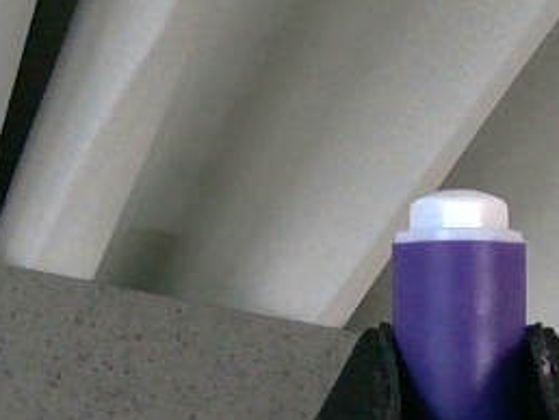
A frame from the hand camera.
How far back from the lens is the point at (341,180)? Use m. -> 0.378 m
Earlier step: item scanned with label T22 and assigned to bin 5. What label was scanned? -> T22
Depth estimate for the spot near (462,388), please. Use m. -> 0.086 m
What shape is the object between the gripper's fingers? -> It is roughly cylindrical.
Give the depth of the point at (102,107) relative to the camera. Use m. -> 0.320 m
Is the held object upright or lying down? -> It is upright.
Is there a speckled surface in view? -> Yes, there is.
